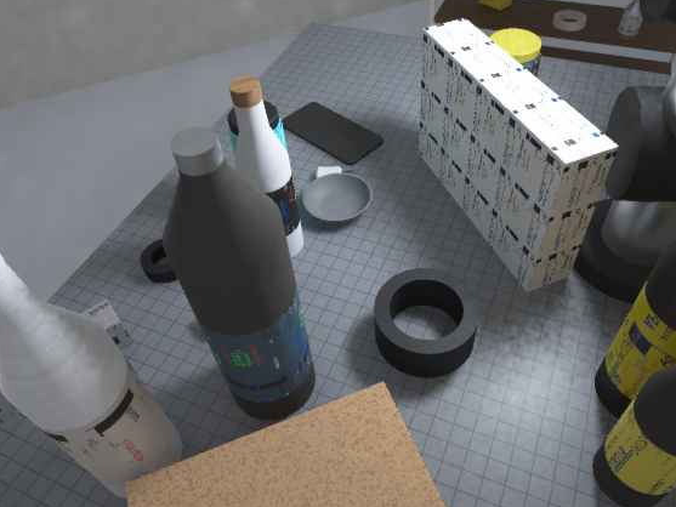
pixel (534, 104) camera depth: 54.6 cm.
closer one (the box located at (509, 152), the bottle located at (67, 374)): The bottle.
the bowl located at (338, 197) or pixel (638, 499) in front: Pixel (638, 499).
